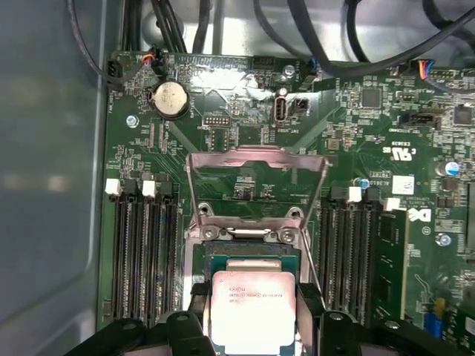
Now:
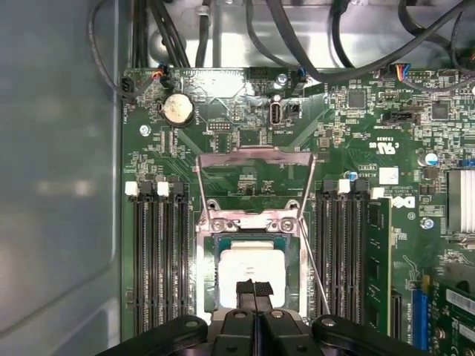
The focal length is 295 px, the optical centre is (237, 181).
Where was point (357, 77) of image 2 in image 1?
[373, 73]
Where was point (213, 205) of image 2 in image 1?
[205, 209]
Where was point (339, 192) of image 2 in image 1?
[348, 201]
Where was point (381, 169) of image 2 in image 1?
[395, 177]
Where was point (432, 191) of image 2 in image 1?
[450, 204]
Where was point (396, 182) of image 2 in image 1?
[411, 193]
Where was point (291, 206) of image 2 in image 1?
[293, 214]
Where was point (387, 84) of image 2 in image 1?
[405, 83]
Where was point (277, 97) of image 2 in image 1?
[283, 91]
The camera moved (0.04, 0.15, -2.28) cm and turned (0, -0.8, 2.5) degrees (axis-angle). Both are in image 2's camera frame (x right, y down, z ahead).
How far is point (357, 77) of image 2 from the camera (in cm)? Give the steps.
In image 1: (373, 73)
Lens distortion: small
Without the rotation = (373, 73) rotated by (0, 0.8, -2.5) degrees = (373, 66)
Shift in x = 373 - 357 = 16 px
Pixels from centre = 373 - 237 = 136 px
Depth = (focal length × move right - pixels from centre × move ahead) / shift = (295 × 0.04 - 136 × (-2.28)) / 16 = (11.8 - (-310.08)) / 16 = 321.88 / 16 = 20.1 cm
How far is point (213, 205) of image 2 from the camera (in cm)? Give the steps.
In image 1: (205, 209)
Lens distortion: small
Without the rotation = (205, 209) rotated by (0, 0.8, -2.5) degrees = (210, 210)
Shift in y = 210 - 205 = 5 px, too small to triangulate
Estimated depth ≈ 20.4 cm
